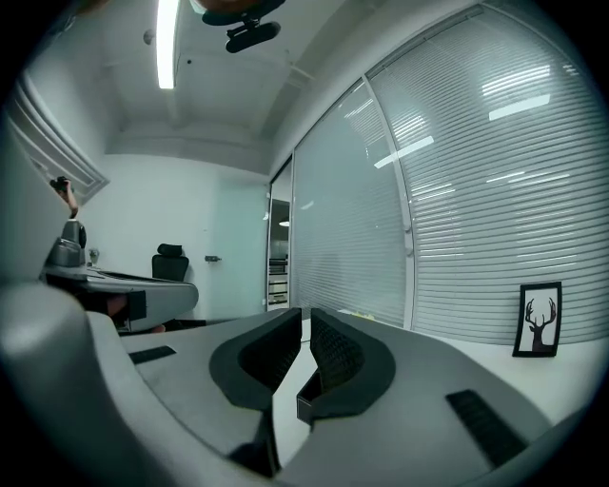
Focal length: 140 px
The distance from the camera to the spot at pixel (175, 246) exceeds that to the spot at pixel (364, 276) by 825 millimeters.
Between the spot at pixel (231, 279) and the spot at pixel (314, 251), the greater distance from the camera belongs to the spot at pixel (231, 279).
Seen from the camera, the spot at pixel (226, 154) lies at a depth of 2045 millimeters.
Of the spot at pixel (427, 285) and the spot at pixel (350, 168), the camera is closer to the spot at pixel (427, 285).
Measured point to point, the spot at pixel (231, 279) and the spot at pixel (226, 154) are 2049 millimeters apart.
